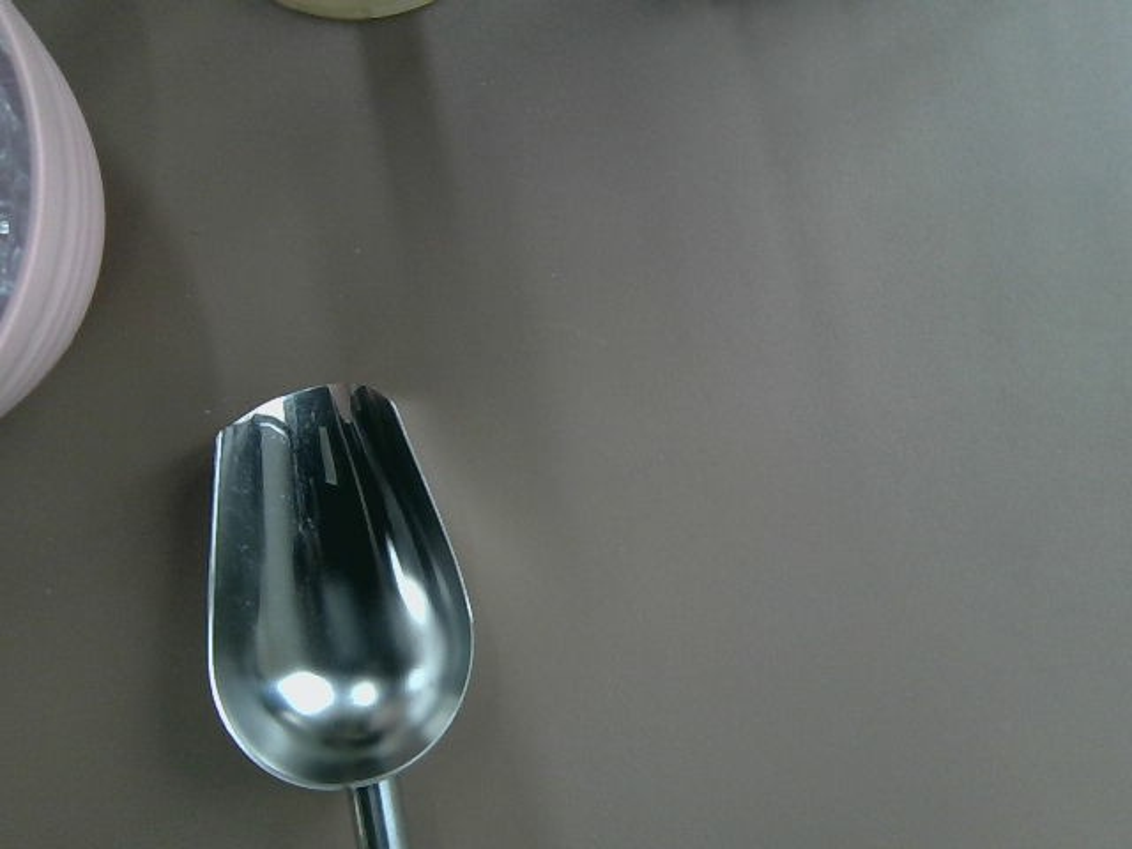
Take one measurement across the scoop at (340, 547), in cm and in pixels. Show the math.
Actual size ≈ 14.9 cm
Edge pixels: (340, 386), (340, 789)
Apparent size = 789 - 386 = 403 px
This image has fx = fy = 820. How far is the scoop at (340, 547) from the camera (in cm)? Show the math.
Depth = focal length × actual size / apparent size = 820 × 14.9 / 403 = 30.3 cm
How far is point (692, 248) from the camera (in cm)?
33.1
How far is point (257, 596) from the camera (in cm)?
30.9
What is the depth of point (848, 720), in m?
0.34
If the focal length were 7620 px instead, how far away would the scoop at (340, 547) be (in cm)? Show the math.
Depth = focal length × actual size / apparent size = 7620 × 14.9 / 403 = 281.7 cm
